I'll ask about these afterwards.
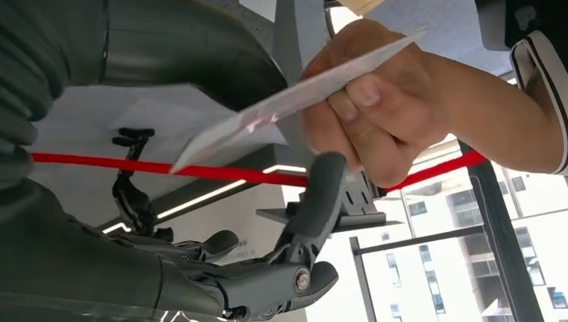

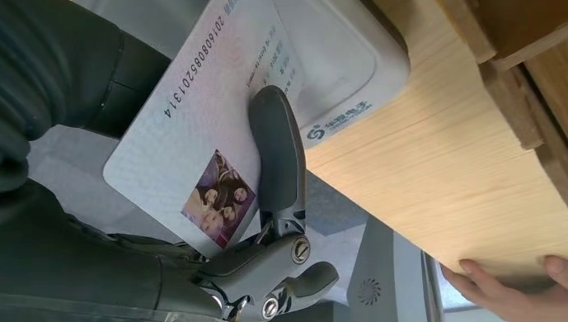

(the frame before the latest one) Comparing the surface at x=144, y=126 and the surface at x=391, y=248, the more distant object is the surface at x=391, y=248.
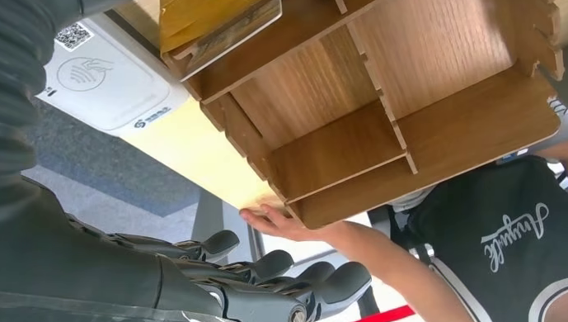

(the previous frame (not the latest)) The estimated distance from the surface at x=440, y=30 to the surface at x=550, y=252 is 1 ft.
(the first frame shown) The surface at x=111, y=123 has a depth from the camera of 8 ft.
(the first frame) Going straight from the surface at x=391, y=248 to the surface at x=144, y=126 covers 9 ft.
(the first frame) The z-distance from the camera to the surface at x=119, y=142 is 9 ft.
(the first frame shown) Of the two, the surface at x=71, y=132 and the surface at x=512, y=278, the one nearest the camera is the surface at x=71, y=132.
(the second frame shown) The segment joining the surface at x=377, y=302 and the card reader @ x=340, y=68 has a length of 4 ft.
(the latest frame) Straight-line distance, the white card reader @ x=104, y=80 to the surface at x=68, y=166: 5 ft.
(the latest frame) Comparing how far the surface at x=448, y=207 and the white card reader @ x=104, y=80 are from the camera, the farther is the surface at x=448, y=207.
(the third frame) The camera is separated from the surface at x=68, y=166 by 5 ft.
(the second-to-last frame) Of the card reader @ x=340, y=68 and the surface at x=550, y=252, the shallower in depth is the card reader @ x=340, y=68.
